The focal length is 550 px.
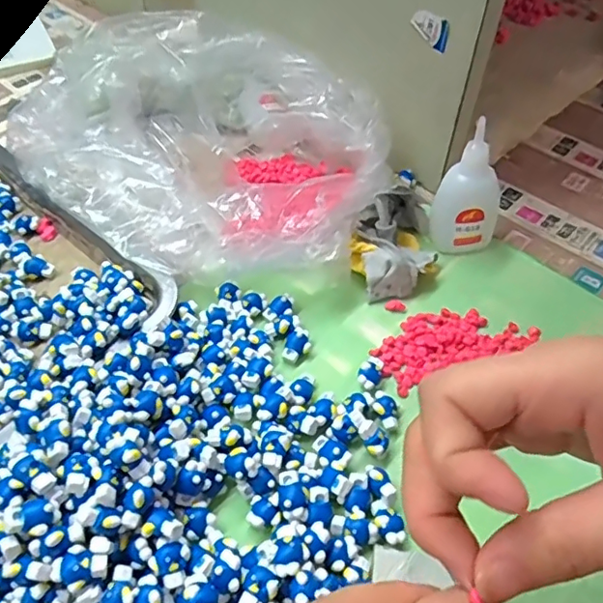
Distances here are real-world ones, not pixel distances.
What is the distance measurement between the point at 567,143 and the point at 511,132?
52 millimetres

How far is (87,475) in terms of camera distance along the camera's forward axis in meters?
0.250

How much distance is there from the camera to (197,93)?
0.451m

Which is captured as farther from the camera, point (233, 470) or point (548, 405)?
point (233, 470)

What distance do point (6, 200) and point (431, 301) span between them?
31.6 centimetres

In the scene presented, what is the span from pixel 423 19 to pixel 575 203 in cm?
18.1

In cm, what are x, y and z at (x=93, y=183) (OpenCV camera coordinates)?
(-14.2, -8.1, 37.9)

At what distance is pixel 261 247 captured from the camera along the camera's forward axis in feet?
1.105

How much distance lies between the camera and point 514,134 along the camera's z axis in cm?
46.4

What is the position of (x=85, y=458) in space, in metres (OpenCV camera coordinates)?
(-0.100, 0.073, 0.257)

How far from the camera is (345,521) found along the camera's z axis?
26.4cm

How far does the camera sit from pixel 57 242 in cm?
39.7

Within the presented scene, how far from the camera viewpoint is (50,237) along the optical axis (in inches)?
15.71

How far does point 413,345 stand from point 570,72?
361mm

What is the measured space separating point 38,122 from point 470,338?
0.319 meters

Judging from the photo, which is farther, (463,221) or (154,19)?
(154,19)

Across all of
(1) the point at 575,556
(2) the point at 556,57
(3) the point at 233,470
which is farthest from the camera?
(2) the point at 556,57

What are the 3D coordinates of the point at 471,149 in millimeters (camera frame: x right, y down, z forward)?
(106, -95, 346)

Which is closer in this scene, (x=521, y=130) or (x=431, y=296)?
(x=431, y=296)

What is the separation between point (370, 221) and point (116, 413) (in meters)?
0.212

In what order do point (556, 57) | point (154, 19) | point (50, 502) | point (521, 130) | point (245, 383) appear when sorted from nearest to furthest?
point (50, 502), point (245, 383), point (154, 19), point (521, 130), point (556, 57)

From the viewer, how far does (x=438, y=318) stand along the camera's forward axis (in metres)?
0.352

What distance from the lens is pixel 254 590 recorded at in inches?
9.24
